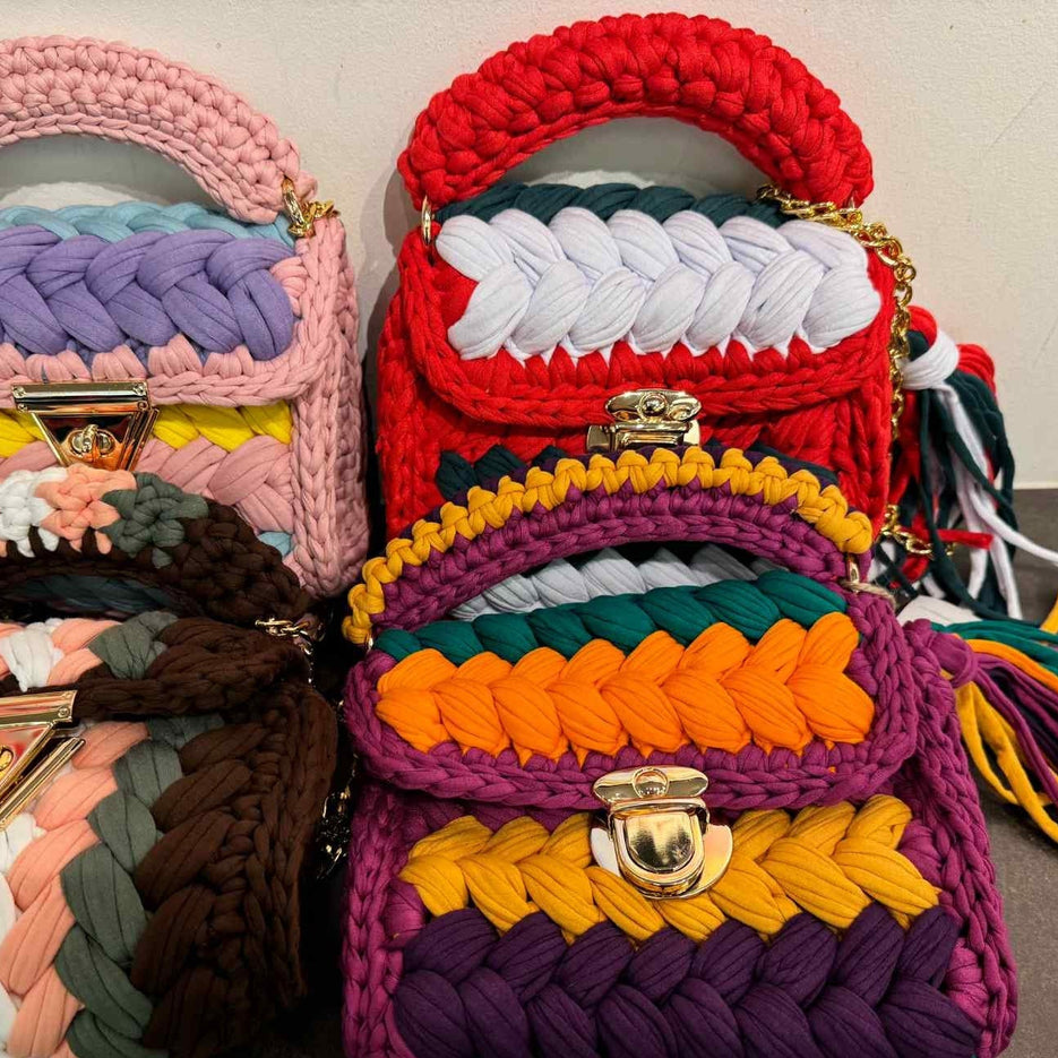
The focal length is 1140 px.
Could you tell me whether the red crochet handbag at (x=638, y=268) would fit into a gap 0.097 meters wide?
no
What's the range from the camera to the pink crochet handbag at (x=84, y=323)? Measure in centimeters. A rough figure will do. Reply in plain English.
The depth of the pink crochet handbag at (x=84, y=323) is 41 centimeters.
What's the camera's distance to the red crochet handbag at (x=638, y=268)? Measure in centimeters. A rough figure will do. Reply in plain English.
In this image, the depth of the red crochet handbag at (x=638, y=268) is roughly 42 centimeters.
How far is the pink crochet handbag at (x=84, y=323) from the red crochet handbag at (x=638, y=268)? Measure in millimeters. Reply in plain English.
From the pink crochet handbag at (x=84, y=323) to the red crochet handbag at (x=638, y=268) it is 201 millimeters.
